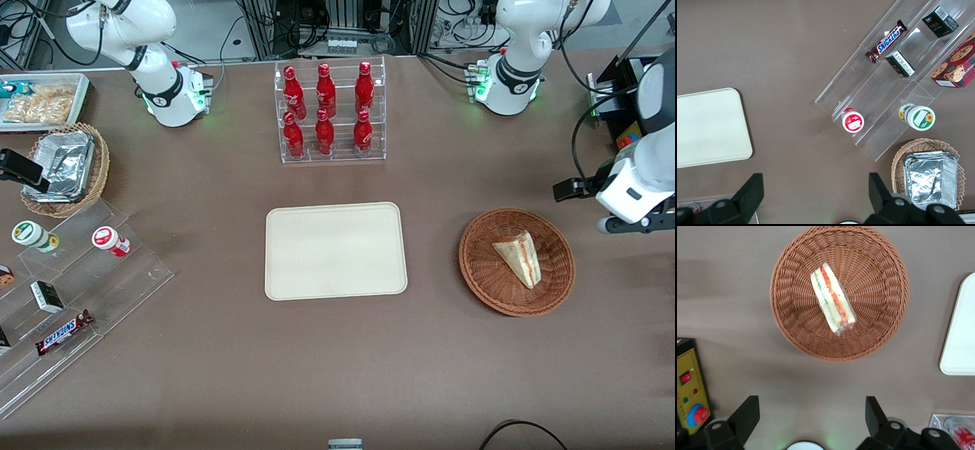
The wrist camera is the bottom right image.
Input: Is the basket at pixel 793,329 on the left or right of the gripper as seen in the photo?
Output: Left
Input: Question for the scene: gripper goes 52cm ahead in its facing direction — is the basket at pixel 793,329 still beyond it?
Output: No
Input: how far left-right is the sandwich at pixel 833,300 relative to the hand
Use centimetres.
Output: 2.5cm to the right
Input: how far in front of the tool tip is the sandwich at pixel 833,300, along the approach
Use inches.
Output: 7.8in
